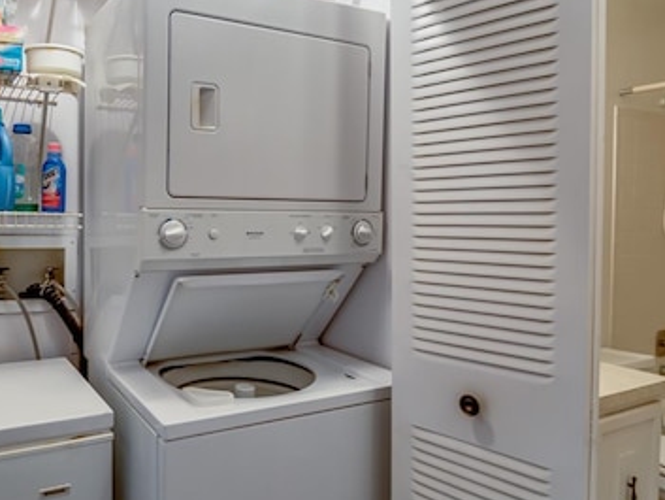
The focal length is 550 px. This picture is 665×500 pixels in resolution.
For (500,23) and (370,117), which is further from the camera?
(370,117)

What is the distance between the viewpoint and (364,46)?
1.91 metres

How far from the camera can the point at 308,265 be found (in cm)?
191

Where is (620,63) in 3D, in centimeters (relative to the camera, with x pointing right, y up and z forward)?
(178, 120, 389)

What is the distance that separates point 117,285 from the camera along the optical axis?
171cm

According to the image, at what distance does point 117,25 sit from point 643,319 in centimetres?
388

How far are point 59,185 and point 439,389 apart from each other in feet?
4.83

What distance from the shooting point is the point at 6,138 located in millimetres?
1759

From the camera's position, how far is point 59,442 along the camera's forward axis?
1426 millimetres

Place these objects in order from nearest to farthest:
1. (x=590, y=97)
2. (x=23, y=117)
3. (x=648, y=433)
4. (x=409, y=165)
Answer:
1. (x=590, y=97)
2. (x=409, y=165)
3. (x=23, y=117)
4. (x=648, y=433)

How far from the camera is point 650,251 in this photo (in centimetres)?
421

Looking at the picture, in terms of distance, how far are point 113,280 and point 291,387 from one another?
807 millimetres

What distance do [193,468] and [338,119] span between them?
1167mm

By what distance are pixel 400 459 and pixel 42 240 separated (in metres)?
1.57

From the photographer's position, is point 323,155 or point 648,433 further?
point 648,433

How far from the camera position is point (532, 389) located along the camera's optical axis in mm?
1476

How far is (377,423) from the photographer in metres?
1.87

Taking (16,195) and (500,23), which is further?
(16,195)

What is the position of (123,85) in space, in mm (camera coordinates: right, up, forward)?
(-648, 508, 1595)

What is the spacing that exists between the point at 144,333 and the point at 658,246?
12.3 feet

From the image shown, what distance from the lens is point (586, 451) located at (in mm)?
1401

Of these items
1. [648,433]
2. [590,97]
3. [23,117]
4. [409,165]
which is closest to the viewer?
[590,97]

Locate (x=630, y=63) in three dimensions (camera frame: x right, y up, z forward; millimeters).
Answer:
(1874, 1219, 3974)
